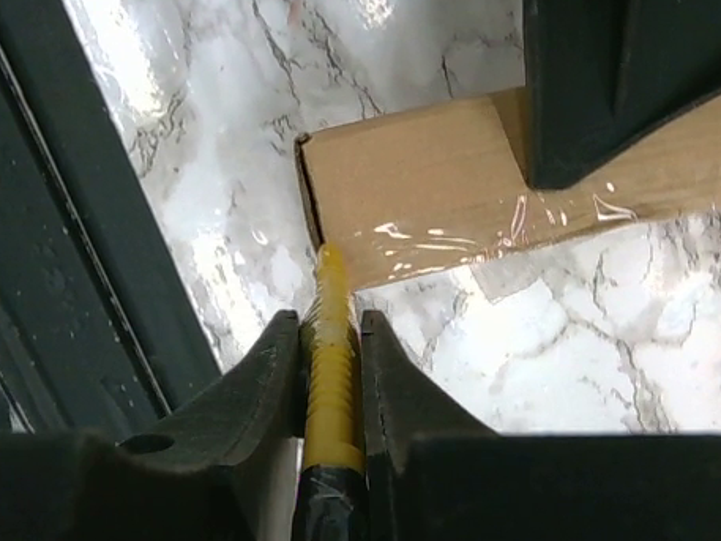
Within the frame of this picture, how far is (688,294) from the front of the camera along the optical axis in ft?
1.044

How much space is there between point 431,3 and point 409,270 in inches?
5.40

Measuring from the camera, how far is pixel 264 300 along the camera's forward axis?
0.299 meters

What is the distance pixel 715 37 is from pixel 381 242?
0.105 metres

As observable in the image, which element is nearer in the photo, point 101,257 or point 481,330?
point 101,257

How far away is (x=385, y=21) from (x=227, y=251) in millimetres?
127

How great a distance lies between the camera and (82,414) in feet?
1.009

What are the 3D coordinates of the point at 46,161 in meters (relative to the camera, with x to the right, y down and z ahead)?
(-0.142, -0.049, 0.276)

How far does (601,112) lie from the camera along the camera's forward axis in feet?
0.552

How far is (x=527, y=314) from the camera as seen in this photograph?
313 mm

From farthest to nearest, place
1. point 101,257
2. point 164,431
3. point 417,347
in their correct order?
1. point 417,347
2. point 101,257
3. point 164,431

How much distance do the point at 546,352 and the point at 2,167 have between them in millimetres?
274

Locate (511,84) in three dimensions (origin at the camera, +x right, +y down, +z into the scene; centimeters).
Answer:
(7.0, -8.6, 28.1)

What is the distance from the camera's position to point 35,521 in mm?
33

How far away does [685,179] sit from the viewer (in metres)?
0.202

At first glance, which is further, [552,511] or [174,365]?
[174,365]

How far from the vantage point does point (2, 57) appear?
26.2cm

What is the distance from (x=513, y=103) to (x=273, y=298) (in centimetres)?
15.3

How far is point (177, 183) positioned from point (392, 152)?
0.415 feet

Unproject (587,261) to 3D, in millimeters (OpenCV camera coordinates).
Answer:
(113, -5, 308)

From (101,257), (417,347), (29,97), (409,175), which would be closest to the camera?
(409,175)

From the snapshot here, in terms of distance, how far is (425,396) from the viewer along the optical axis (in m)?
0.093

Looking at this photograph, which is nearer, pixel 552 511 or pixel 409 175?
pixel 552 511
